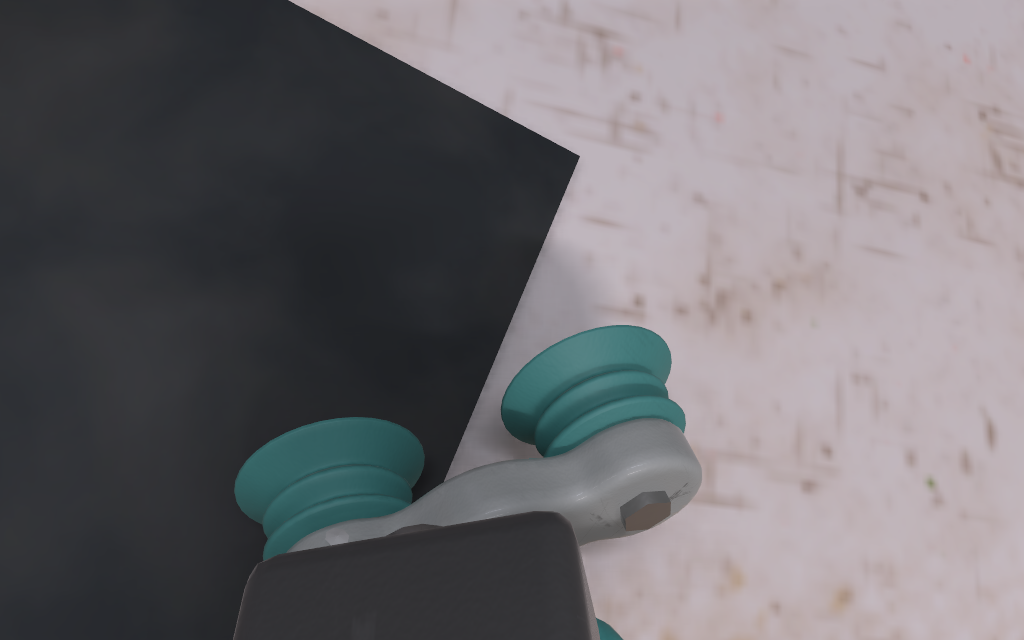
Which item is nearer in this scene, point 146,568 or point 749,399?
point 146,568

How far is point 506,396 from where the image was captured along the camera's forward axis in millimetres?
141

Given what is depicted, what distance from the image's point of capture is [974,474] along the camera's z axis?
0.660ft

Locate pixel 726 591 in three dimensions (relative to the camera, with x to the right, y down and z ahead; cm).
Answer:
(4.6, 5.8, 17.5)

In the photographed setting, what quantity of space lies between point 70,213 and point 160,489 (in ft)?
0.18

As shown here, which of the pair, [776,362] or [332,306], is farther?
[776,362]

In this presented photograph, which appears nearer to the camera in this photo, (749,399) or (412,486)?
(412,486)

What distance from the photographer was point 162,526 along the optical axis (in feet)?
0.48

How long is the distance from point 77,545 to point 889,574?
17.0 cm

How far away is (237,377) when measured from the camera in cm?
15.5

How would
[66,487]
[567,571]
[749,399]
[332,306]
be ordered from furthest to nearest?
[749,399] → [332,306] → [66,487] → [567,571]

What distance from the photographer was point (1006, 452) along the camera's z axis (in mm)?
206

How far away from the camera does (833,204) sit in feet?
0.69

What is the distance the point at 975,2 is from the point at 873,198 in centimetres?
8.2

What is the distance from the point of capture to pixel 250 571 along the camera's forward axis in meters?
0.15

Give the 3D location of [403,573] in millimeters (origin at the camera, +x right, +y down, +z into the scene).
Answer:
(-10, 23, 72)

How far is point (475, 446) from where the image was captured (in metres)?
0.17

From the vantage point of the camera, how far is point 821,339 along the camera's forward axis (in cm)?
19.8

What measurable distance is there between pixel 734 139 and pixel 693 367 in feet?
0.20

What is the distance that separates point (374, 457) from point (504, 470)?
24 millimetres

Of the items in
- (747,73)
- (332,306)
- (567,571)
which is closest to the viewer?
(567,571)

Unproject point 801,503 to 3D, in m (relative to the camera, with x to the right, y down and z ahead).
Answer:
(0.066, 0.042, 0.185)

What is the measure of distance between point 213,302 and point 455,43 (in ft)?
0.27
